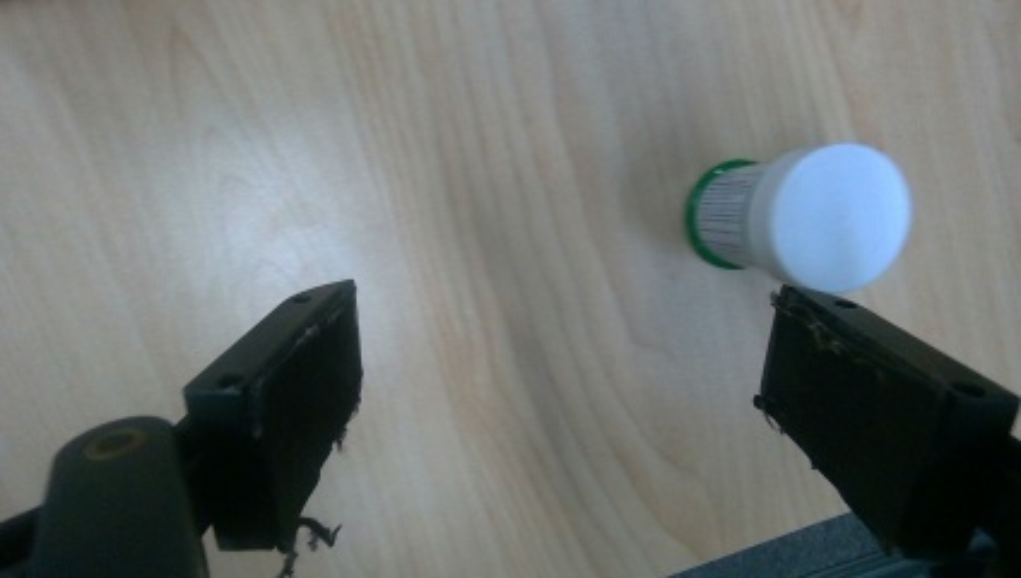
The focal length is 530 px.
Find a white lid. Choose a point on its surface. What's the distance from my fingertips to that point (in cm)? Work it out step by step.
Where the fingertips would meet: at (551, 319), depth: about 11.2 cm
White lid: at (831, 198), depth: about 13.5 cm
Ahead = object depth - fingertip depth = 13.5 - 11.2 = 2.3 cm
Right of the fingertips: about 7.5 cm
Down from the fingertips: about -3.0 cm
Straight-line distance = sqrt(ahead^2 + right^2 + down^2) = sqrt(2.3^2 + 7.5^2 + (-3.0)^2) = 8.4 cm
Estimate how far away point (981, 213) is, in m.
0.203
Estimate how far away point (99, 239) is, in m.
0.170
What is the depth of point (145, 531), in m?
0.049
